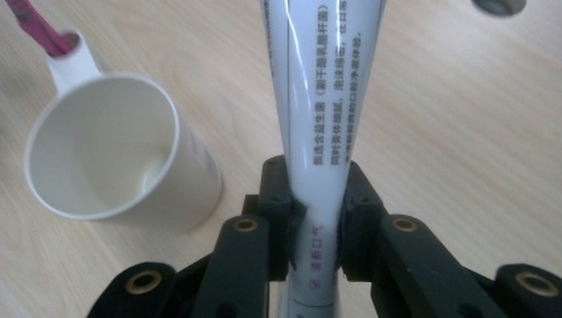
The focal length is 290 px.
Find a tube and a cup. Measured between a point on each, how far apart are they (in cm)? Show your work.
Tube: pixel (322, 31), depth ≈ 5.8 cm
Cup: pixel (122, 168), depth ≈ 20.1 cm
Gap across the image ≈ 12.4 cm
Depth gap = 20.1 - 5.8 = 14.3 cm
Distance = √(gap across the image² + depth gap²) = √(12.4² + 14.3²) = 18.9 cm
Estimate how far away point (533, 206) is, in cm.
20.9
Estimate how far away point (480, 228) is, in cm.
20.6
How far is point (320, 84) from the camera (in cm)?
6.3
